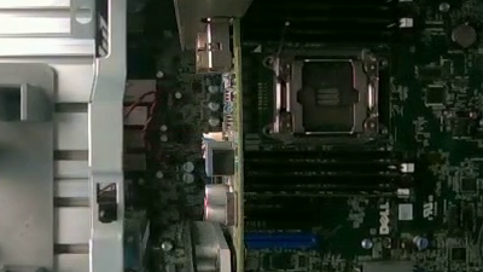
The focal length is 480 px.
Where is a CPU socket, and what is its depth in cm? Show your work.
Location: (327, 90)
Endpoints: (275, 93), (378, 93)
Size in pixels = 378 − 275 = 103 px
Physical size ≈ 8.4 cm
Depth = focal length × physical size / size in pixels = 480 × 8.4 / 103 = 39.1 cm
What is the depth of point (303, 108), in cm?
38.4
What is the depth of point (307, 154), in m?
0.39
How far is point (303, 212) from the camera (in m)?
0.39
